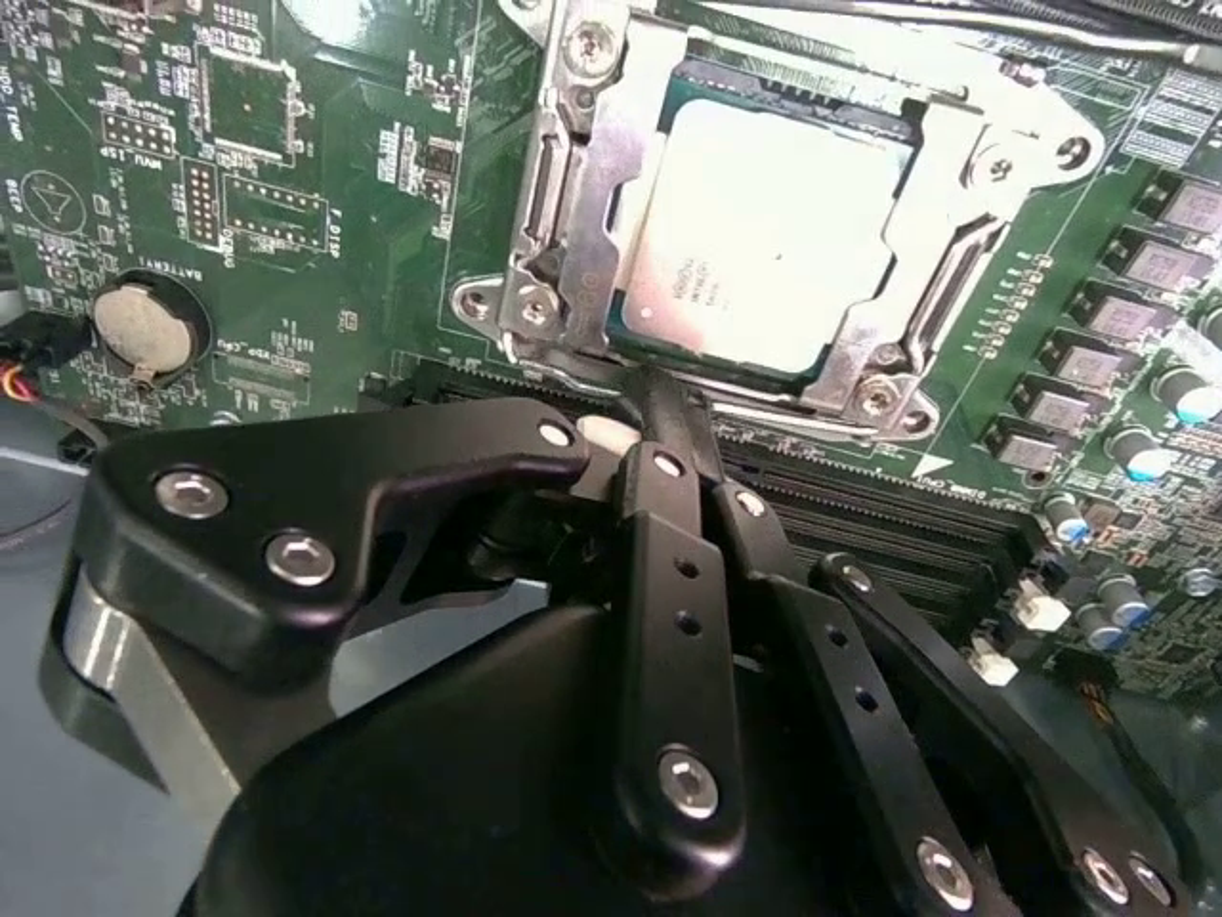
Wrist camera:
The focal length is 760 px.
the cpu, width Answer: 4.4 cm
